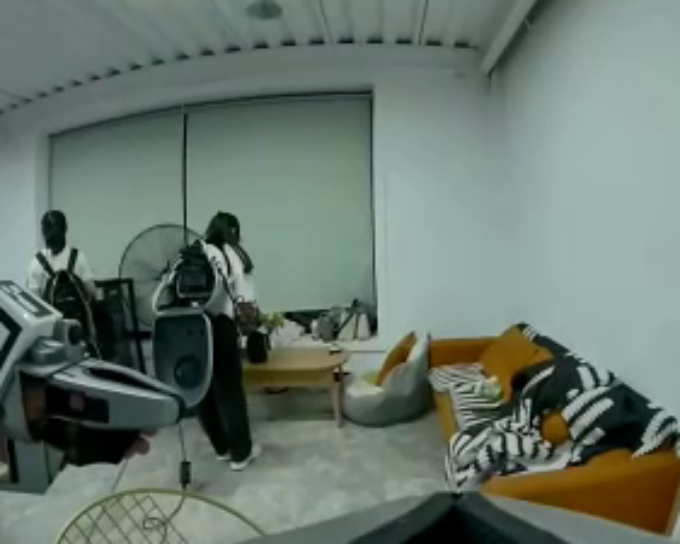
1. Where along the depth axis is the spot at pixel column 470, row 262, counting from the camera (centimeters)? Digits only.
297.5
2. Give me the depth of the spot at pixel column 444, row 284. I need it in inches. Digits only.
119.5
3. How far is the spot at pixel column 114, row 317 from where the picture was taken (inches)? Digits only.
129.8
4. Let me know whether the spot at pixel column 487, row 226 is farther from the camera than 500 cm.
Nope
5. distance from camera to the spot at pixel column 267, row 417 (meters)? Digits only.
2.732
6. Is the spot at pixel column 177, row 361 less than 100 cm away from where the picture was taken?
Nope
